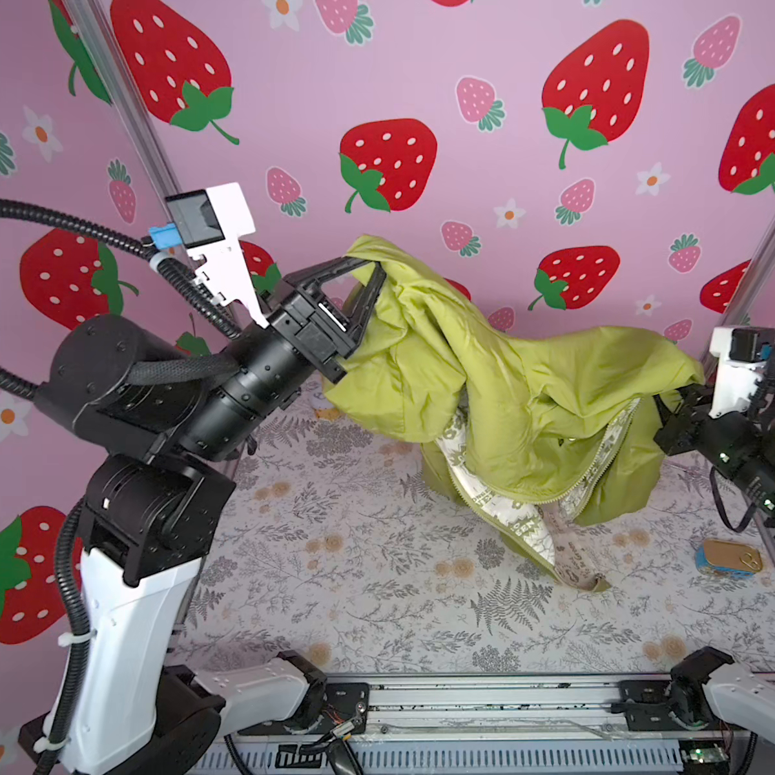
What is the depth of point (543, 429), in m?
0.510
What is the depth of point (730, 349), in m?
0.466
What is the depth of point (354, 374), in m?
0.459
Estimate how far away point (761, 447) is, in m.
0.434
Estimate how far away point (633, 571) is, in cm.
90.3
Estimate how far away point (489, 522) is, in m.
0.610
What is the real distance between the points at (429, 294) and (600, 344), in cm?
31.4
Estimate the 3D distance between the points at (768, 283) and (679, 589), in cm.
68.9
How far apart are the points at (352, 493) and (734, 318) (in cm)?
97.3
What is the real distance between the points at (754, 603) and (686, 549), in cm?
13.9
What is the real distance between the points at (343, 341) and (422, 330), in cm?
6.0
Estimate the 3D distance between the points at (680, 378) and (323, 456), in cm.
80.3
